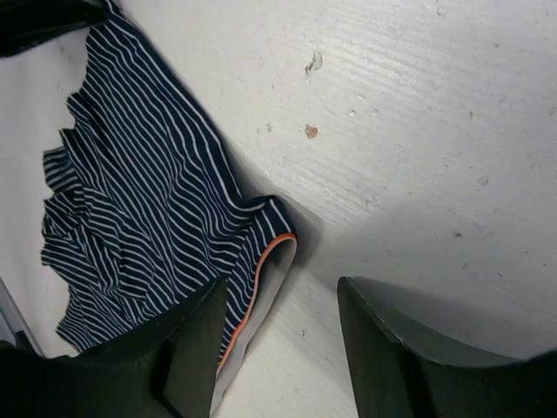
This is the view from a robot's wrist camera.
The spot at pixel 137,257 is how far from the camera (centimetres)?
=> Estimated at 26.2 centimetres.
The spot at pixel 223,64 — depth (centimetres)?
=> I'd say 17.5 centimetres.
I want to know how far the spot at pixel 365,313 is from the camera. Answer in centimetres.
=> Depth: 10.2 centimetres.
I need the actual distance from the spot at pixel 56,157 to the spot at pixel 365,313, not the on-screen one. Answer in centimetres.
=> Somewhere around 30.7 centimetres.
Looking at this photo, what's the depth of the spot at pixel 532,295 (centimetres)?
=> 11.0 centimetres or so.
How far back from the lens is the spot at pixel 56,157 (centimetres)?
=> The camera is 29.6 centimetres from the spot at pixel 56,157.
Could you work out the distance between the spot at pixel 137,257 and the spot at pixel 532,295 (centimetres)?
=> I'd say 24.7 centimetres.
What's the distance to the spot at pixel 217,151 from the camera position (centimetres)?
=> The spot at pixel 217,151 sits about 18.0 centimetres away.
